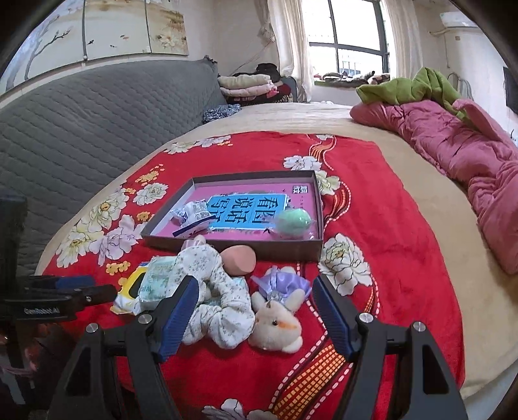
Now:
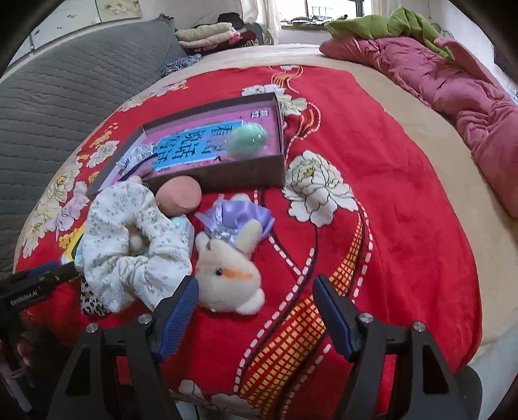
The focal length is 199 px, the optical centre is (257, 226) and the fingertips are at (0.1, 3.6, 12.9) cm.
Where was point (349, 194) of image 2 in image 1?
[367, 271]
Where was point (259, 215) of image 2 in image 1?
[302, 285]
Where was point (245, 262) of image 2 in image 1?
[292, 318]
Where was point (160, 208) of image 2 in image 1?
[224, 268]
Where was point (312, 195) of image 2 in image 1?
[340, 272]
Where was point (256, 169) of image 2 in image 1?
[299, 248]
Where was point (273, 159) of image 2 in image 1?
[314, 243]
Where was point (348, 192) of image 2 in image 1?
[366, 270]
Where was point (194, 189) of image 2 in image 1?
[251, 257]
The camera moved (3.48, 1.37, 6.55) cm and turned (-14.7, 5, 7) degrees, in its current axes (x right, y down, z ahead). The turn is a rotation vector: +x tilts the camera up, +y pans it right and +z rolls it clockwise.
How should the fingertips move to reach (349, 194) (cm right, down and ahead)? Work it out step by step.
In image 1: (367, 271)
Lens distortion: too large to triangulate
Estimated depth ≈ 17.6 cm
Right of the camera ≈ 9.0 cm
Down from the camera ≈ -3.1 cm
From the fingertips = (right, down, depth) - fingertips = (9.0, -3.1, 17.6) - (0.1, 3.6, 12.9) = (8.9, -6.7, 4.7) cm
If I closed now, would that point be between the fingertips? no
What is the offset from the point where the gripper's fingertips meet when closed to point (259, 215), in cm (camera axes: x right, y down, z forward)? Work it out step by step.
In image 1: (302, 285)
Lens distortion: too large to triangulate
Estimated depth ≈ 16.4 cm
Right of the camera = (x - centre x) · depth / focal length = (259 - 257) · 16.4 / 199 = 0.2 cm
Down from the camera = (y - centre y) · depth / focal length = (215 - 226) · 16.4 / 199 = -0.9 cm
From the fingertips = (right, down, depth) - fingertips = (0.2, -0.9, 16.4) - (0.1, 3.6, 12.9) = (0.1, -4.5, 3.5) cm
If I closed now, would that point be between the fingertips? no
